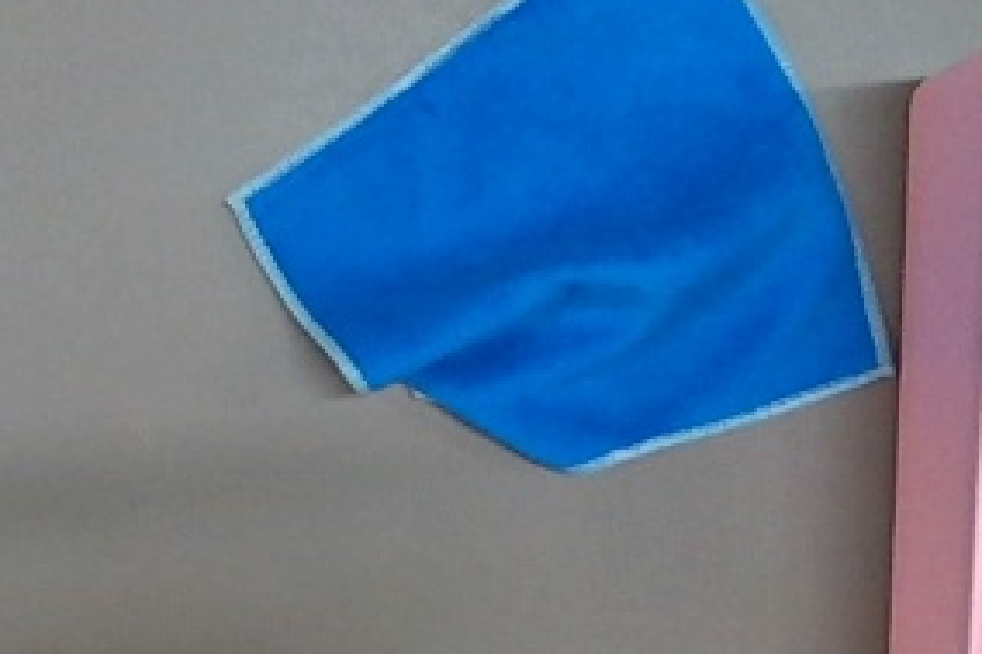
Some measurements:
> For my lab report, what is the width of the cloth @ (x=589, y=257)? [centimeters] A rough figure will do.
23
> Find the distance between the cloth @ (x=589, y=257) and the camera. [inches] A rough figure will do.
23
